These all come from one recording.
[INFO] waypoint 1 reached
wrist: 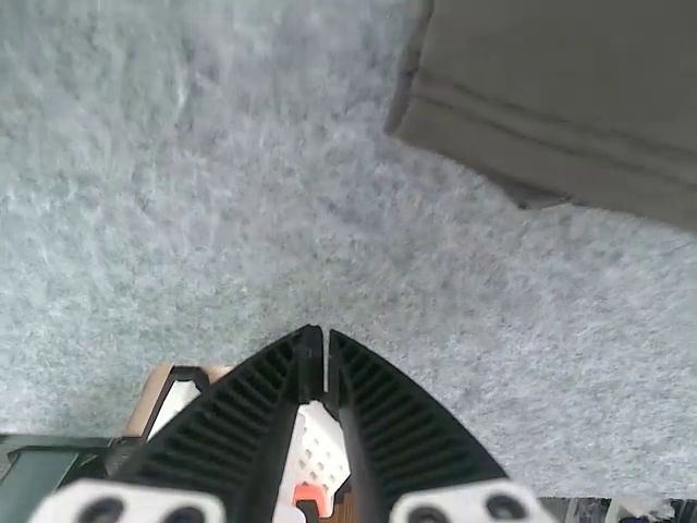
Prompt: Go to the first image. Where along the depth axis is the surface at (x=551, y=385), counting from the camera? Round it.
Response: Depth: 24 centimeters.

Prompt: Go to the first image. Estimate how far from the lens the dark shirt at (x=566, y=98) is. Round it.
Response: That's 13 centimeters.

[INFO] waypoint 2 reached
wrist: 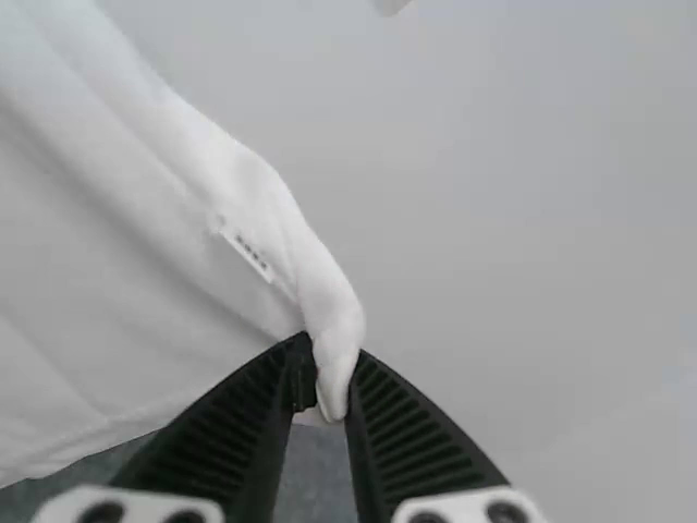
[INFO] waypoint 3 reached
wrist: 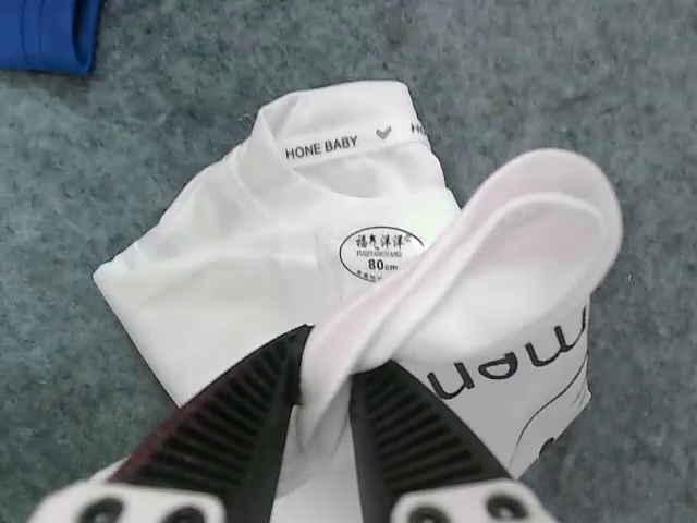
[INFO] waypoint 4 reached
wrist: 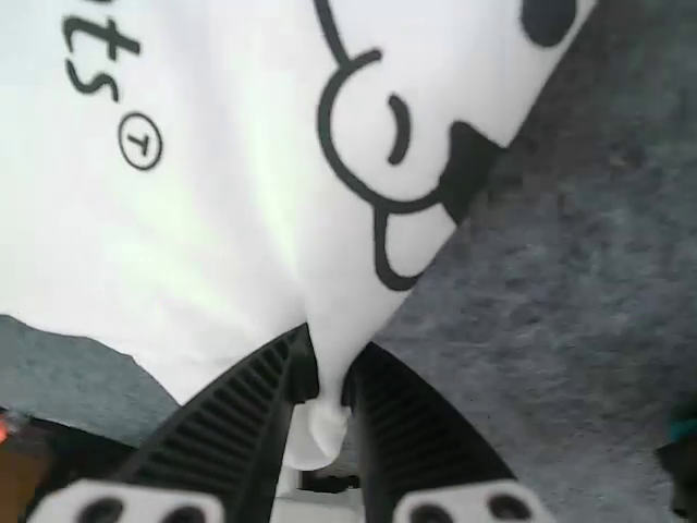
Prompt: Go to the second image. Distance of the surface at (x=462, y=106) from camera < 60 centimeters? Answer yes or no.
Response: Yes.

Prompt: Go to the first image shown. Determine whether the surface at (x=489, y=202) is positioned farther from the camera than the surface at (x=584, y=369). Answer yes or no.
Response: No.

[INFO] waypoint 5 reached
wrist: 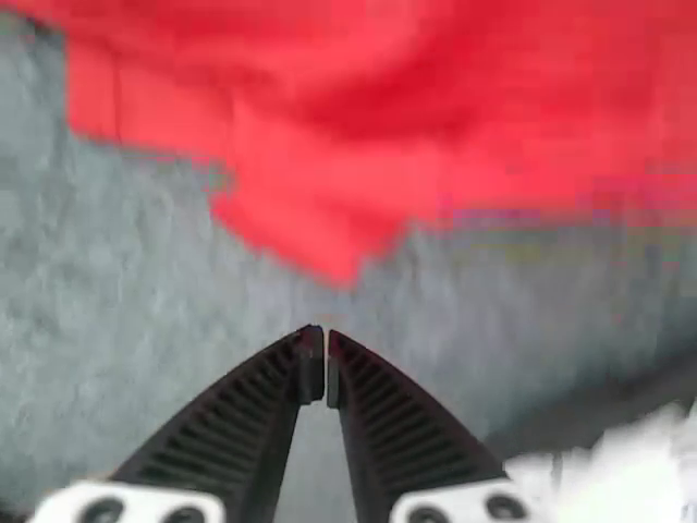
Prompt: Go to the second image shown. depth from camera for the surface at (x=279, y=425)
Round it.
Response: It's 10 centimeters away.

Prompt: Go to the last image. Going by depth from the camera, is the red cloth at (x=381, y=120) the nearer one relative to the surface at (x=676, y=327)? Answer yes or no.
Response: Yes.

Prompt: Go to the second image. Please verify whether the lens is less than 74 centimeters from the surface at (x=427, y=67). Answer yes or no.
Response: Yes.

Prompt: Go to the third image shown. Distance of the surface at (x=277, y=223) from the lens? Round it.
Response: 17 centimeters or so.

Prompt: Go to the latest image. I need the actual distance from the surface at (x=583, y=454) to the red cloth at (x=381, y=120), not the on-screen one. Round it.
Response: About 16 centimeters.

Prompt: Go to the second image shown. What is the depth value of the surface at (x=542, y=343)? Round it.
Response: 51 centimeters.

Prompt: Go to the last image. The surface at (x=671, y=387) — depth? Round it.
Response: The camera is 20 centimeters from the surface at (x=671, y=387).

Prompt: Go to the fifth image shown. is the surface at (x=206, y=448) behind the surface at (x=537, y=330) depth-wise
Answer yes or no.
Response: No.

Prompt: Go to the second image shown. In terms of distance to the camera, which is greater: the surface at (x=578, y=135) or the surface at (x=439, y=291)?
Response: The surface at (x=439, y=291) sits farther back.

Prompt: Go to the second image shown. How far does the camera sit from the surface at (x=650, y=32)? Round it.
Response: About 40 centimeters.

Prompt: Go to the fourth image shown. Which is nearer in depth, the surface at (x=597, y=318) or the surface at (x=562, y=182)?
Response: The surface at (x=562, y=182), by the look of it.

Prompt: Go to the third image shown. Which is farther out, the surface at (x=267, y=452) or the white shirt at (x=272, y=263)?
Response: That would be the white shirt at (x=272, y=263).

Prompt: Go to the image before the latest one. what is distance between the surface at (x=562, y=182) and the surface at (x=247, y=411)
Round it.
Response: Close to 11 centimeters.

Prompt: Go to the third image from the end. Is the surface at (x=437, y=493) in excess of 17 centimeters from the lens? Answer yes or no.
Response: No.

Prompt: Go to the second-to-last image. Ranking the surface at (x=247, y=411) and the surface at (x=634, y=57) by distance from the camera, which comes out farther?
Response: the surface at (x=634, y=57)

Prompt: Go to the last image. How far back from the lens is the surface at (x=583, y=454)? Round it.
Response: Around 20 centimeters.

